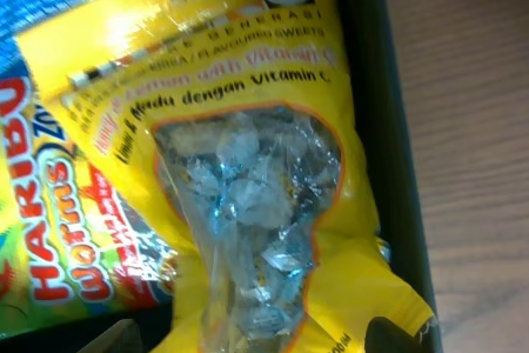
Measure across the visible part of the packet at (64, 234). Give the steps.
Actual span ≈ 10.9 cm
Edge pixels: (31, 84), (83, 316)
Span in the image = √((83 - 31)² + (316 - 84)²) = 238 px
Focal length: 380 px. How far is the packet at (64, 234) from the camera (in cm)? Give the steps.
Depth = focal length · actual span / span in the image = 380 · 10.9 / 238 = 17.4 cm
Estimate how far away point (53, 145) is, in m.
0.163
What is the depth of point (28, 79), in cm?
16.9
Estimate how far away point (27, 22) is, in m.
0.135
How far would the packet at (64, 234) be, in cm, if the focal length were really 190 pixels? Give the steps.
Depth = focal length · actual span / span in the image = 190 · 10.9 / 238 = 8.7 cm
